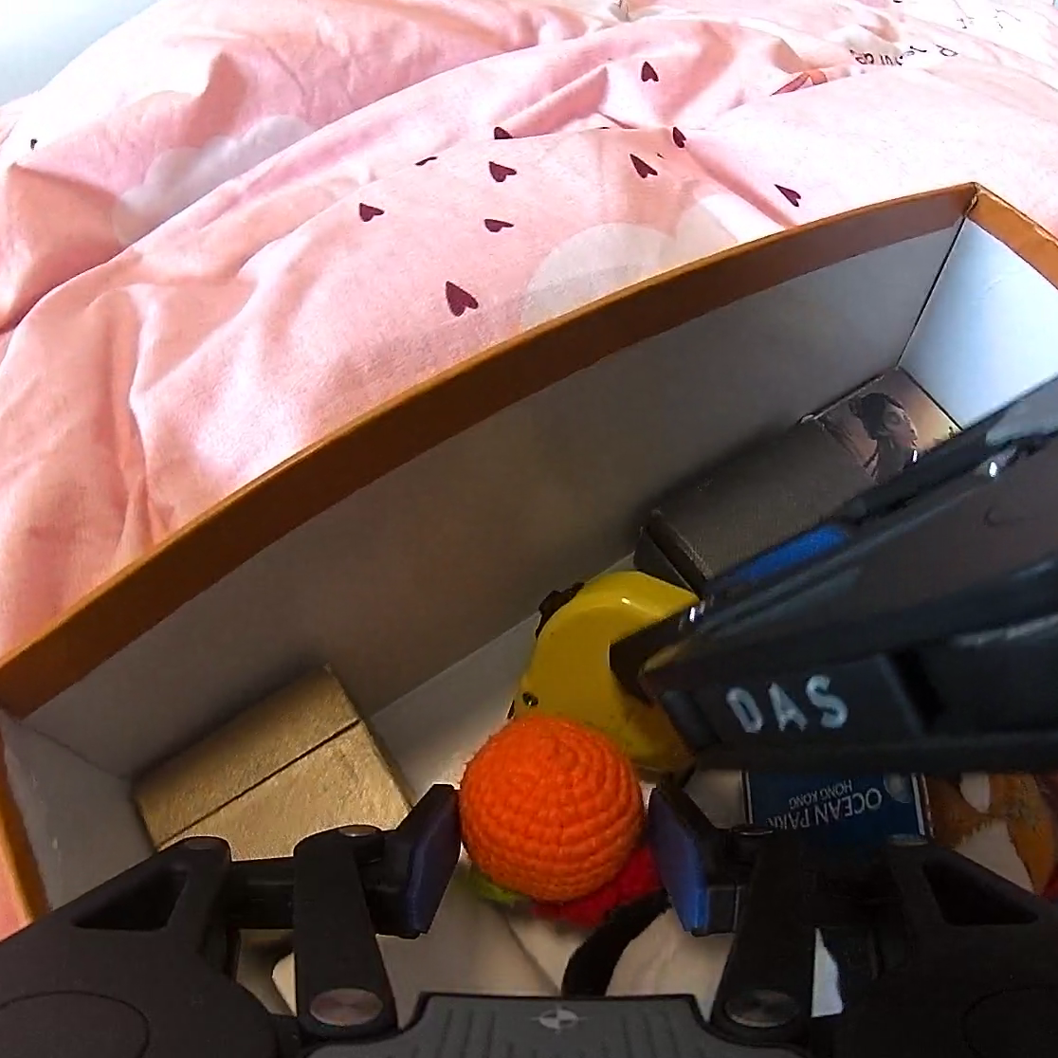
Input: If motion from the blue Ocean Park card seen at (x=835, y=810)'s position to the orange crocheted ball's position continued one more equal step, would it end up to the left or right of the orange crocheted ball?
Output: left
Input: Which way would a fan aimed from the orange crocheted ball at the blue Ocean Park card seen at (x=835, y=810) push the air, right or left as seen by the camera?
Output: right
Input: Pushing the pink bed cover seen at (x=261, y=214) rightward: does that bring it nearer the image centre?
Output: yes
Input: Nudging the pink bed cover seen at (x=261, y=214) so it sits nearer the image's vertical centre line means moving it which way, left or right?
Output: right
